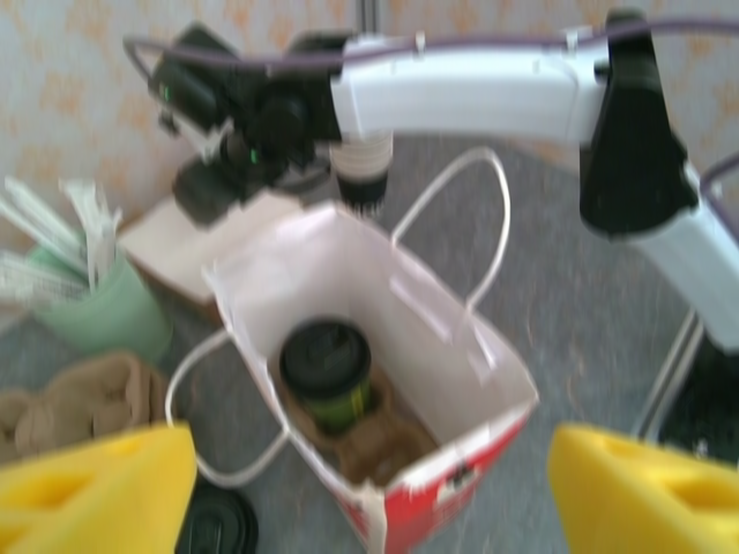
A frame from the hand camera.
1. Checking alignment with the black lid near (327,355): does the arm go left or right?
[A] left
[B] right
A
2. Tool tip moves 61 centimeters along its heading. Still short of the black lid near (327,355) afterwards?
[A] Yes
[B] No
B
